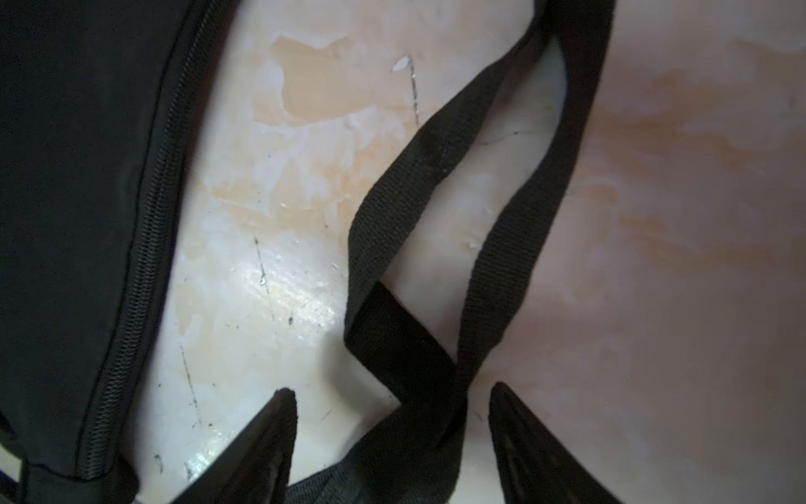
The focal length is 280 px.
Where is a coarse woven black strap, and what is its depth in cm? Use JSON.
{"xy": [401, 464], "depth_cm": 10.2}
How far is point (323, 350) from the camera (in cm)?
11.3
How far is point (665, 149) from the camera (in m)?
0.09
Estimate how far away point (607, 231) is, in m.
0.10
